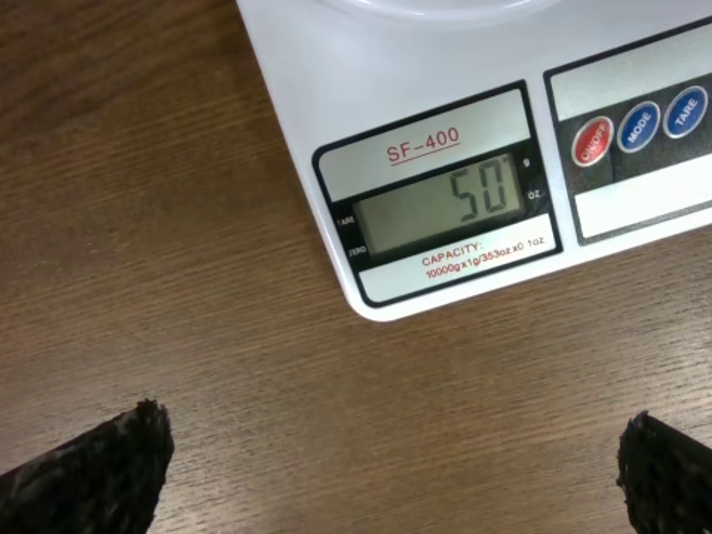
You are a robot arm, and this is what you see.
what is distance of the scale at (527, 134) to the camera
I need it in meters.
0.148 meters

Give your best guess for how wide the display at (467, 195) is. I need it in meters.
0.017 meters

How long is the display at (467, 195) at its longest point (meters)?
0.051 meters

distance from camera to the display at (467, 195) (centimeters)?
15.3 centimeters

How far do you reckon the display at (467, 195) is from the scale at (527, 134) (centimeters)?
2.6 centimeters

